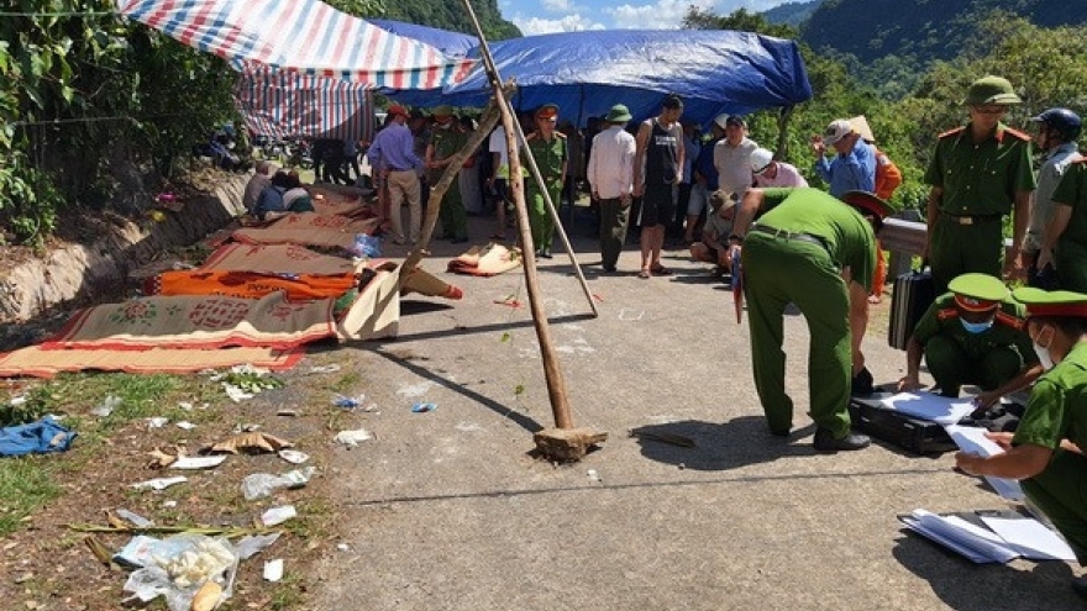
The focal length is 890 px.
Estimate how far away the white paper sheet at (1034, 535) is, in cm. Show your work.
Endpoints: (986, 515), (1066, 561)
Actual size: about 38.8 cm
Size in pixels = sqrt((1066 - 986)^2 + (561 - 515)^2) = 92 px
Depth = focal length * actual size / size in pixels = 890 * 38.8 / 92 = 375.3 cm
